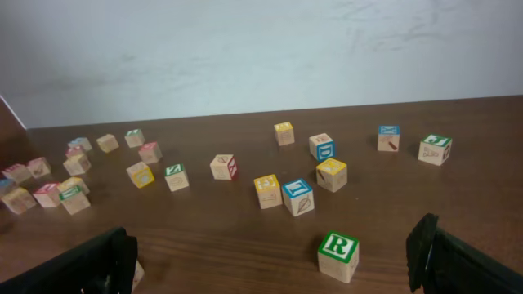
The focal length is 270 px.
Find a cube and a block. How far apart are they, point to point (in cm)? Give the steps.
Cube: at (298, 197), depth ≈ 32.3 cm
Block: at (338, 250), depth ≈ 24.7 cm
Offset in the image plane ≈ 4.4 cm
Depth offset = 32.3 − 24.7 = 7.6 cm
Straight-line distance = √(offset in the image plane² + depth offset²) = √(4.4² + 7.6²) = 8.8 cm
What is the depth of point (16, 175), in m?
0.549
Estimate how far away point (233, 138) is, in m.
0.561
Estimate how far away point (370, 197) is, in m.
0.342
